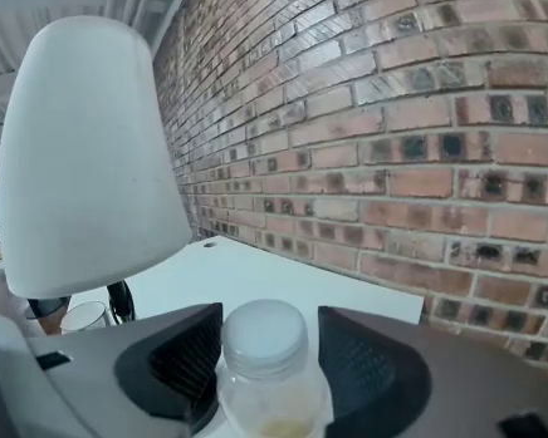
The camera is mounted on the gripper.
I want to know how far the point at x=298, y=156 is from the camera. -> 46.8 cm
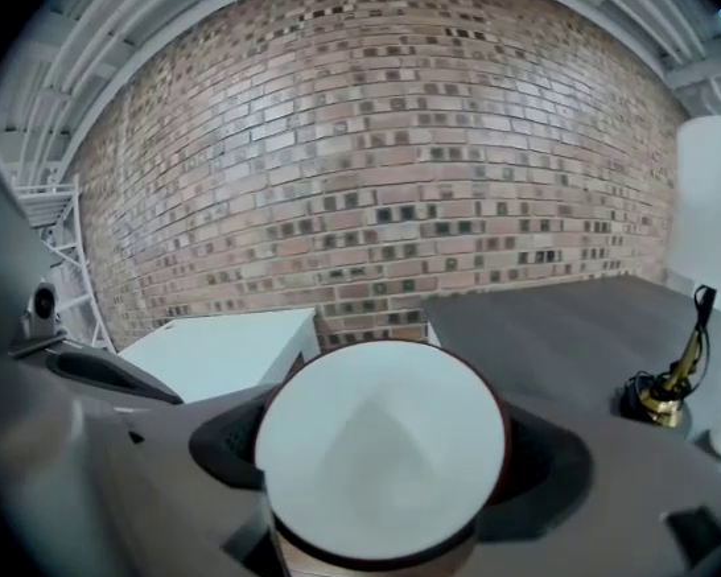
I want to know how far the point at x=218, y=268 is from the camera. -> 72.2 cm
